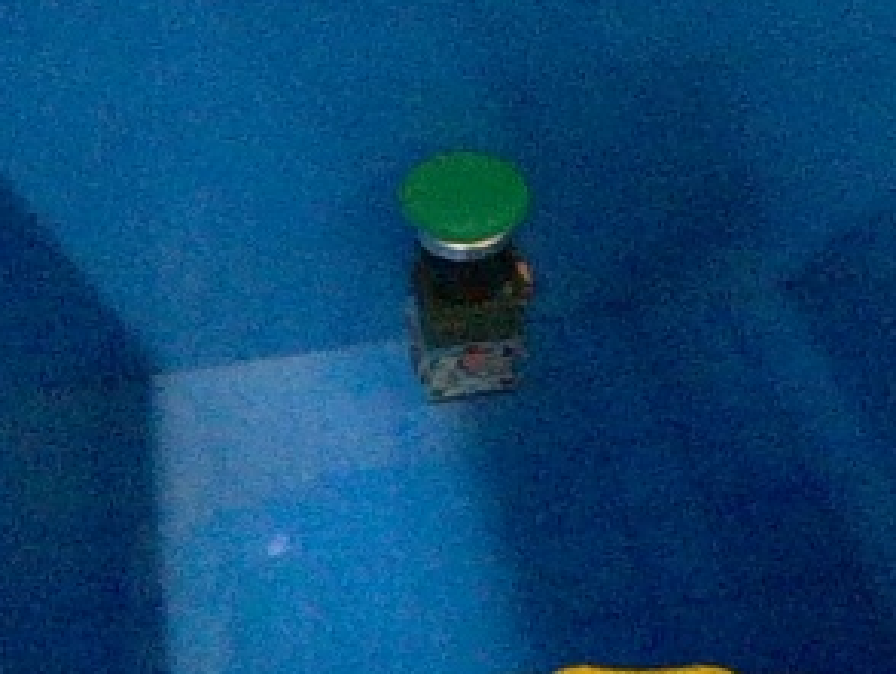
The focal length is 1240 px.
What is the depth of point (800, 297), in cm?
43.9
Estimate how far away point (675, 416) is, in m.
0.404
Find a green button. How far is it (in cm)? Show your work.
Position in the image: (464, 199)
Edge pixels: (403, 198), (528, 198)
Apparent span = 528 − 403 = 125 px
Real span ≈ 3.6 cm
Distance from the camera = focal length × real span / apparent span = 1240 × 3.6 / 125 = 35.7 cm
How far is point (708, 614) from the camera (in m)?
0.358
